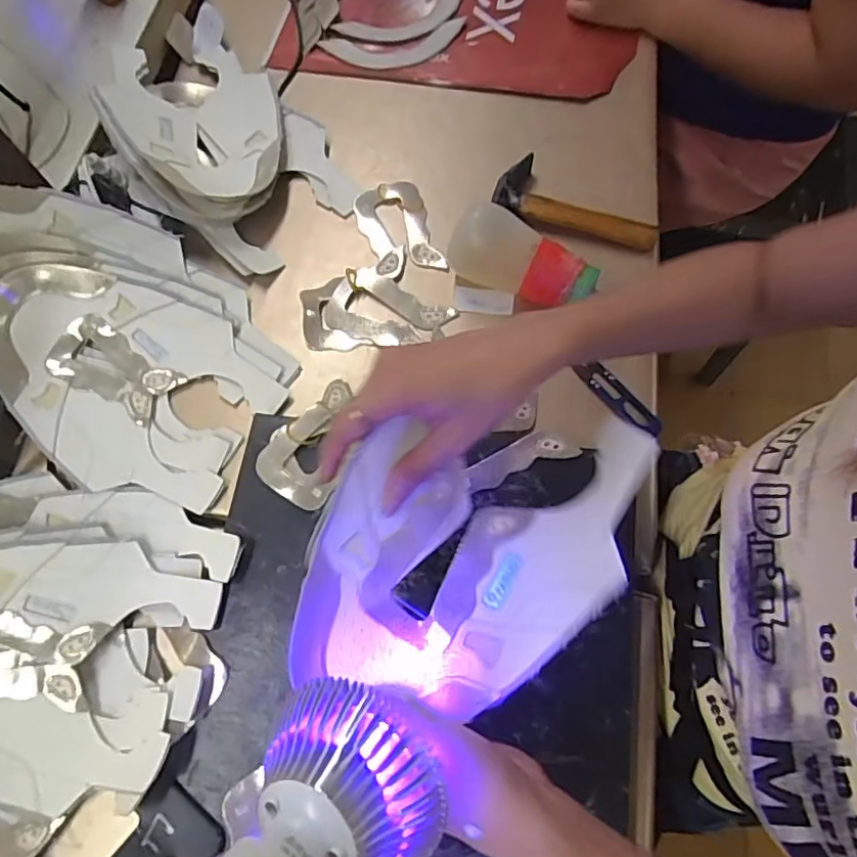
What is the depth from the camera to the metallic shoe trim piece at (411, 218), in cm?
56.2
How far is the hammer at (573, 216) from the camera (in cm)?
55.5
